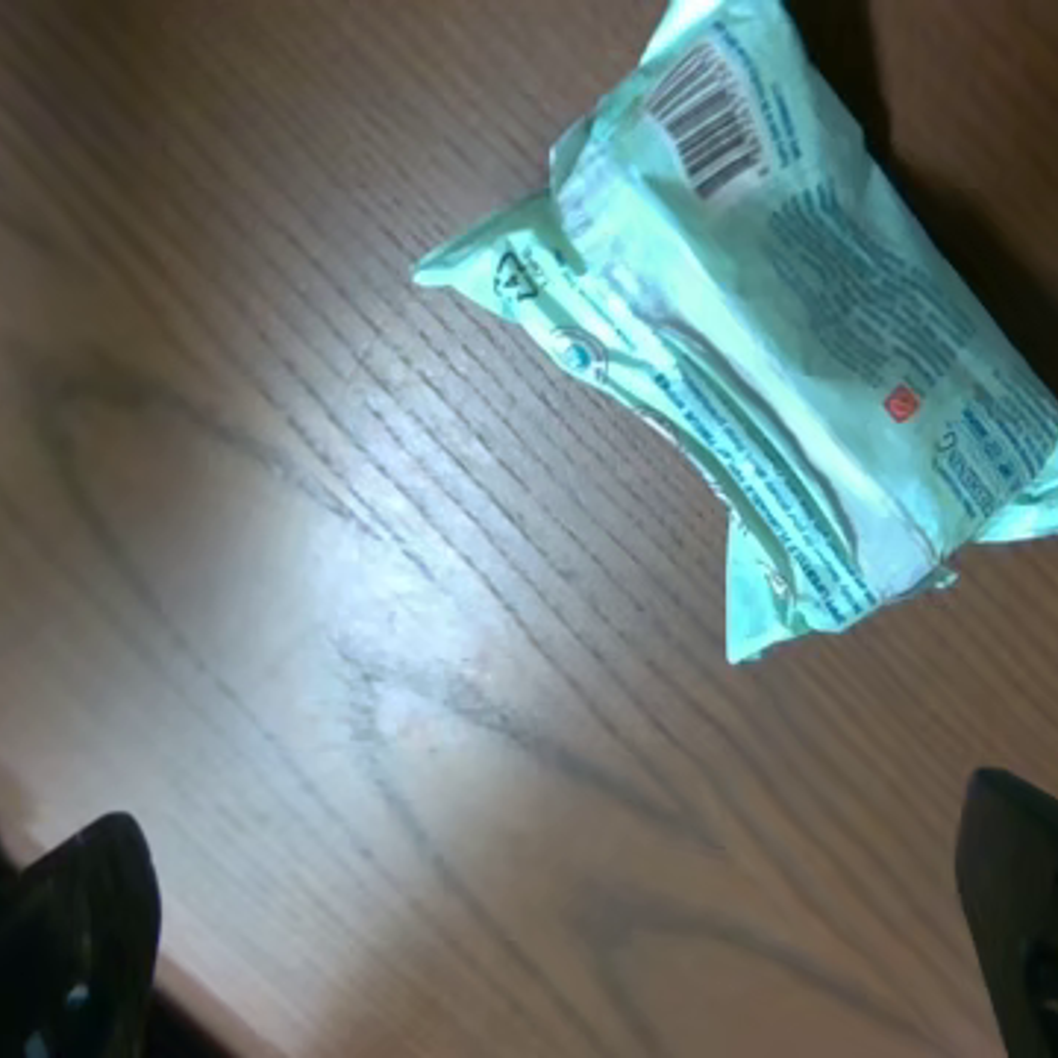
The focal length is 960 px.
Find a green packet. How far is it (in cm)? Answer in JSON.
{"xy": [724, 277], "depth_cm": 15.4}
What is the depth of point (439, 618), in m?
0.242
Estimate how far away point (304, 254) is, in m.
0.217
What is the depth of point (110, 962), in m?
0.086
